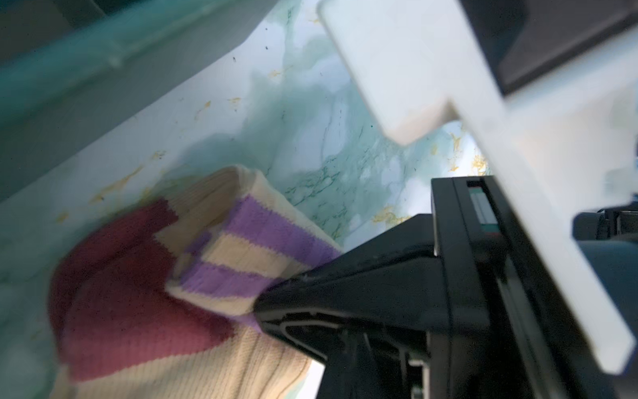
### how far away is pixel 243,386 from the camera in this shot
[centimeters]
About 12.3cm.

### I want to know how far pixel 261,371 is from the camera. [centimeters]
Roughly 12.8cm.

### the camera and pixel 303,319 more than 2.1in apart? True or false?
true

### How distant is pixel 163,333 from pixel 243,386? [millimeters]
Around 43mm.

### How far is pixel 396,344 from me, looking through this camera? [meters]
Somewhere near 0.075m.

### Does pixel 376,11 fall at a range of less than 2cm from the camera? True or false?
false

